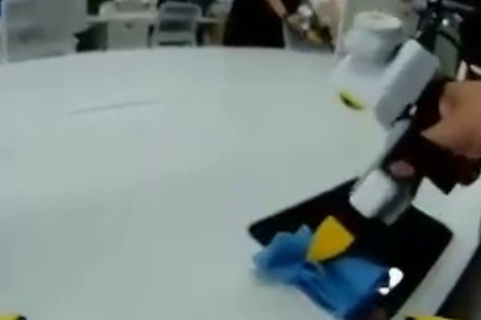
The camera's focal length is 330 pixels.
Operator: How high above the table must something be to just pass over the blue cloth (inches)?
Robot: 1.2in.
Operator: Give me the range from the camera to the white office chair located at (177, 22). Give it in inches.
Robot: 123.9in.
